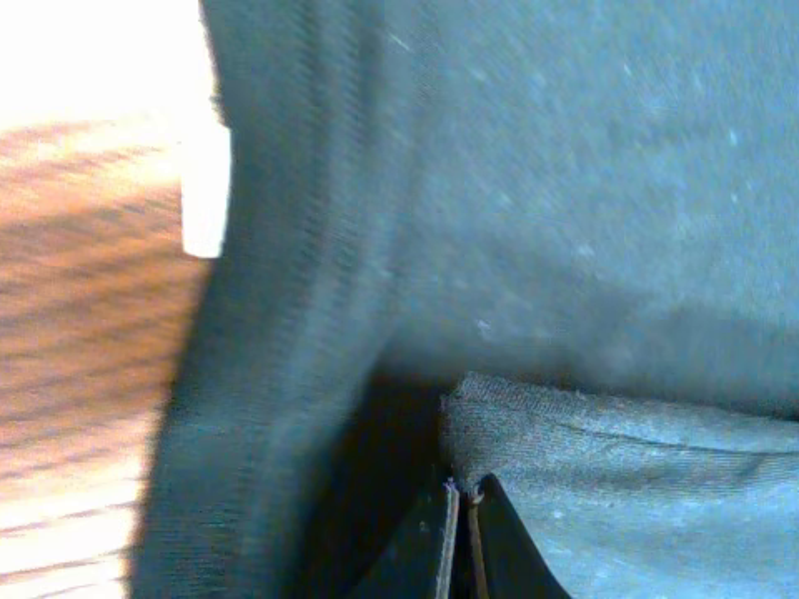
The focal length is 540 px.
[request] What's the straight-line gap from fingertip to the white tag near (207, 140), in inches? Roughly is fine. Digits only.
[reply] 3
